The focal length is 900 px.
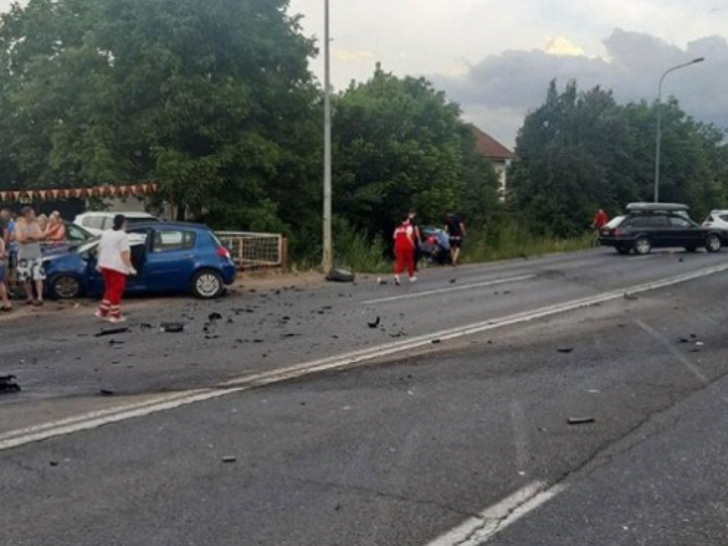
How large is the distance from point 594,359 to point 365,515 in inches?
220

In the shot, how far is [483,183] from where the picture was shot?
51.4m

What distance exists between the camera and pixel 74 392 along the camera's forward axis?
8.11m

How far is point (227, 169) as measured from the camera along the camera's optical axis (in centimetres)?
2725

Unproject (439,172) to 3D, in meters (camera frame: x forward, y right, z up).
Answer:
(38.34, 3.21, 4.27)

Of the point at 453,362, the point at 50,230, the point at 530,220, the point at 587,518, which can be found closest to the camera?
the point at 587,518

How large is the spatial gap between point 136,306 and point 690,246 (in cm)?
2366

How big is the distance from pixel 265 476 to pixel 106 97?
23250 millimetres

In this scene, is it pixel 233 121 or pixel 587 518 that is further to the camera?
pixel 233 121

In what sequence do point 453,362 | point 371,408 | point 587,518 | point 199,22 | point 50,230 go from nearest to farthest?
1. point 587,518
2. point 371,408
3. point 453,362
4. point 50,230
5. point 199,22

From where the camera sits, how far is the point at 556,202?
174 feet

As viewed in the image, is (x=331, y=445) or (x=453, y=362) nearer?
(x=331, y=445)

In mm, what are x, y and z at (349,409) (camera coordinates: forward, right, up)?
(7252, -118, -1104)

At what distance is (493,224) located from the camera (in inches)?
1826

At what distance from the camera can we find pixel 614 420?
22.7ft

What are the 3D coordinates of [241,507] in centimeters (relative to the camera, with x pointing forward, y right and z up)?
(489, -66, -127)

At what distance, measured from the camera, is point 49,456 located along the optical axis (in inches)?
230

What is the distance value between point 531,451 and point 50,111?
1277 inches

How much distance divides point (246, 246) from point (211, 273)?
217 inches

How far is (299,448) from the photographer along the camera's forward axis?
20.0ft

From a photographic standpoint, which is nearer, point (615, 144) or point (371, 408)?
point (371, 408)

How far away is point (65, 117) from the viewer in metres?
33.9

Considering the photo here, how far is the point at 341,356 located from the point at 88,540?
18.5ft
